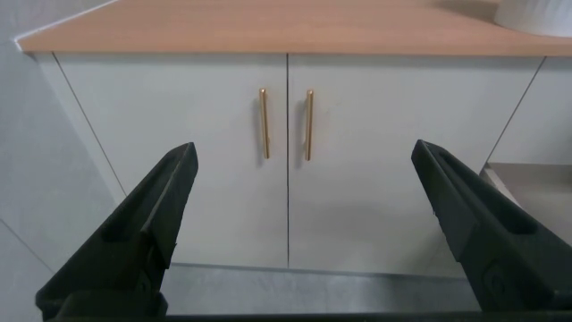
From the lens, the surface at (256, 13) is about 614 mm away.
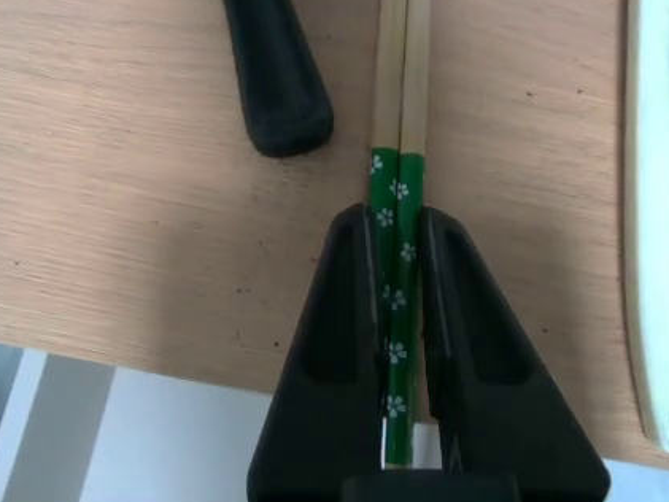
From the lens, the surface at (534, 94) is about 151 mm away.
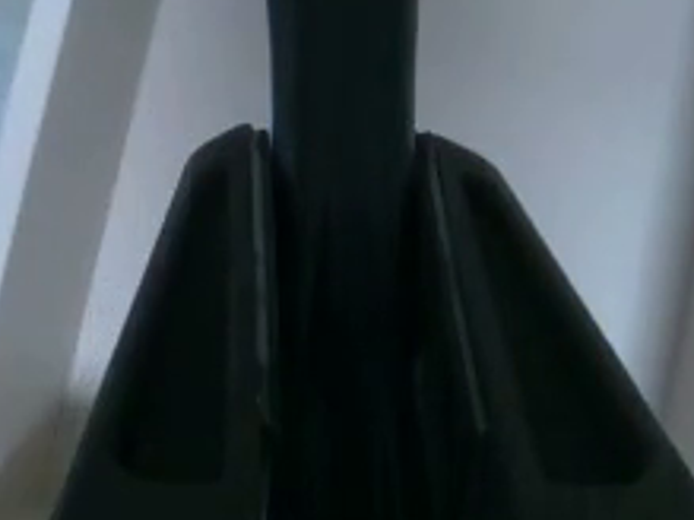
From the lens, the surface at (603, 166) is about 585 mm away.
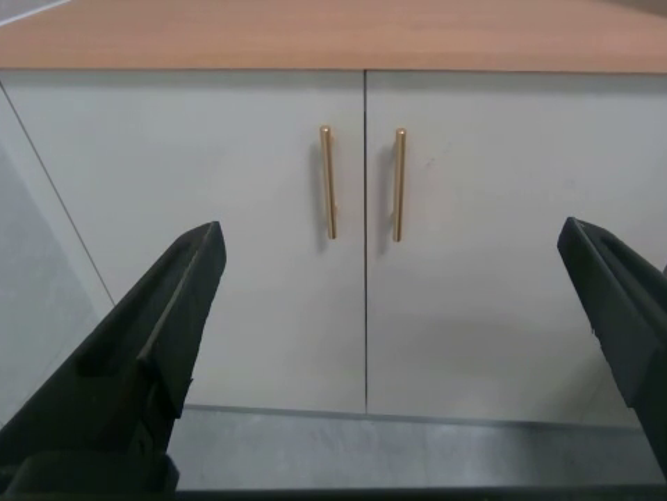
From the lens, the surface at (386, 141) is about 517 mm away.
